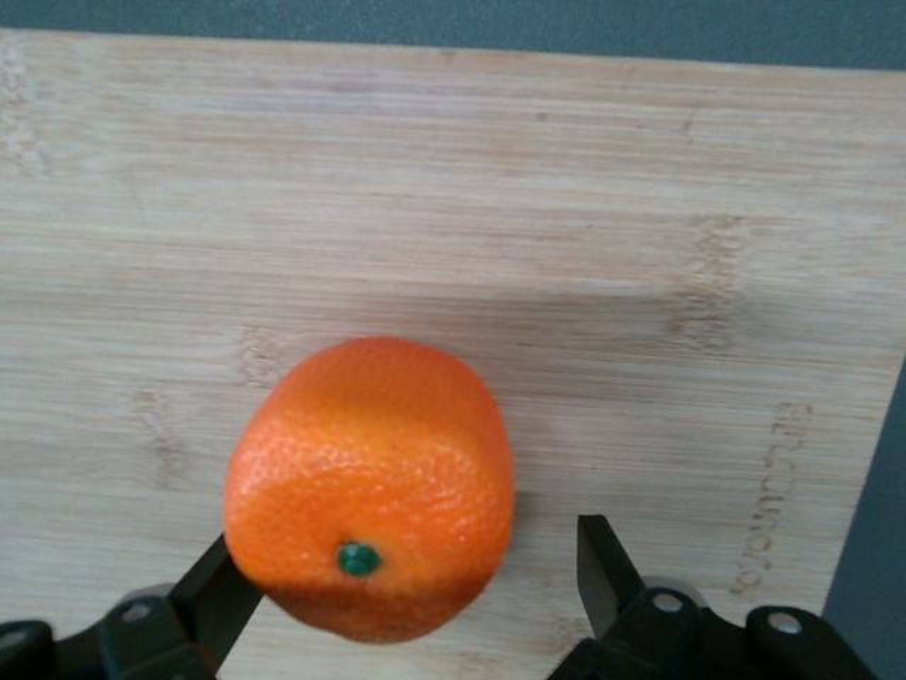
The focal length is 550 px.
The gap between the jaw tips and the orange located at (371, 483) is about 7cm.
